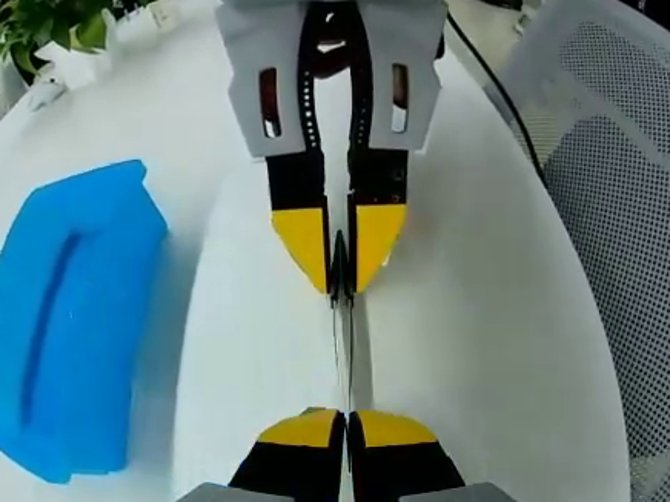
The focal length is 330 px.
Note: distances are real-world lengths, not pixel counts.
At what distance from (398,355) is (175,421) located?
0.112 metres

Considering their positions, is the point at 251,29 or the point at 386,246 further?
the point at 386,246

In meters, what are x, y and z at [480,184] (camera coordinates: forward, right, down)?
(0.200, 0.097, -0.045)

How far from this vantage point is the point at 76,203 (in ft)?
0.551

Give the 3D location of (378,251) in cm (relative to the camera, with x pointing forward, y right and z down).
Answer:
(13.5, 1.8, 0.0)

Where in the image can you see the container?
[63,317]

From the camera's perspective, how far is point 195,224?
0.193m

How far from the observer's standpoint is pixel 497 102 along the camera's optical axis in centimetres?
27.2

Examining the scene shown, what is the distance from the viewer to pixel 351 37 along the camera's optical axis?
104 millimetres

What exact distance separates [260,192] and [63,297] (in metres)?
0.159

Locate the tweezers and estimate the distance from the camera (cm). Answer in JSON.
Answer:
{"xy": [343, 340], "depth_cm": 14.8}

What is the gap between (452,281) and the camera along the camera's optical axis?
6.35 inches

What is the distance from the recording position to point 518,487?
10.0cm

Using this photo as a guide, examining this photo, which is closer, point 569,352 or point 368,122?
point 368,122

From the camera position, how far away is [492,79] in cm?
26.8

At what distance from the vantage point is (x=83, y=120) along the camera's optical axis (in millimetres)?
320

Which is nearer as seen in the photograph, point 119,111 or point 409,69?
point 409,69

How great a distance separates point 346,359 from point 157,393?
0.098 meters
